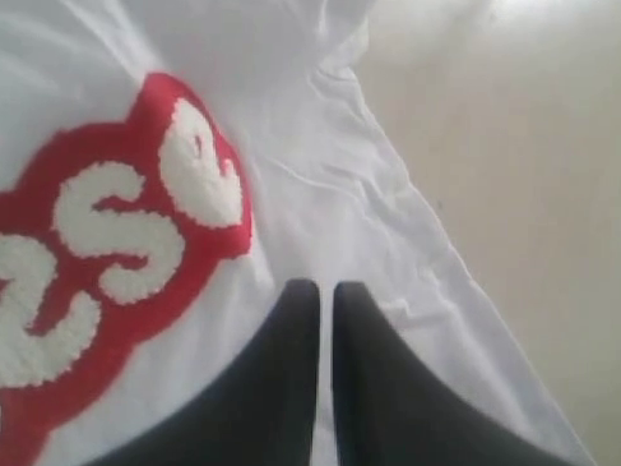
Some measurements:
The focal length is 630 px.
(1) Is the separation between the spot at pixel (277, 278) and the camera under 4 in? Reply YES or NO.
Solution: NO
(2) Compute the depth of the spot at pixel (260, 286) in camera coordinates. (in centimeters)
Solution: approx. 23.9 cm
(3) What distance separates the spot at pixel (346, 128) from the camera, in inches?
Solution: approx. 11.2 in
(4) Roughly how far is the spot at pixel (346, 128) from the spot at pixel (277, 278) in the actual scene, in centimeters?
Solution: approx. 8.2 cm
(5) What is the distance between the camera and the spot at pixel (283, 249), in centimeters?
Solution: approx. 25.1 cm
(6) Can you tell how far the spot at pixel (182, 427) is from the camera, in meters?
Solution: approx. 0.074 m
